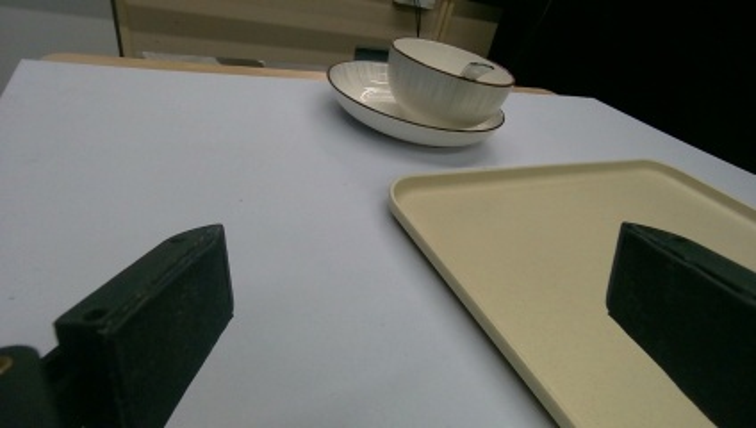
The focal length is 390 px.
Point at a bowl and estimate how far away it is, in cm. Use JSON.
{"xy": [450, 86], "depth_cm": 30.6}
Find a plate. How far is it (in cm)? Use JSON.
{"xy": [357, 77], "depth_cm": 41.5}
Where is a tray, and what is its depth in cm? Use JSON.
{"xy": [512, 229], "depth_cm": 27.1}
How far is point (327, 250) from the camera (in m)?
0.213
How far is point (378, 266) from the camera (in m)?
0.211
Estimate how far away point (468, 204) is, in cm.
28.4
